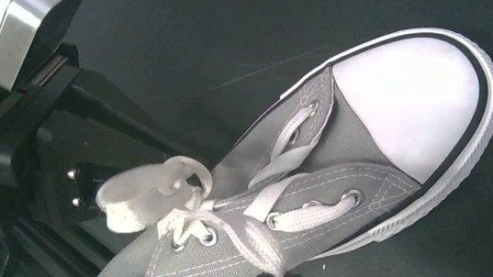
With x increasing rightward, is the step dx from the shoe to the image centre positive?
=> no
After a horizontal flip (left swapped with right), which half of the image would the white toe cap seen at [411, 88] be in, right or left?
=> left
To spot the shoe near the beginning of an edge-to-edge sweep of the photo, should the sweep begin at the left or right edge?
=> right
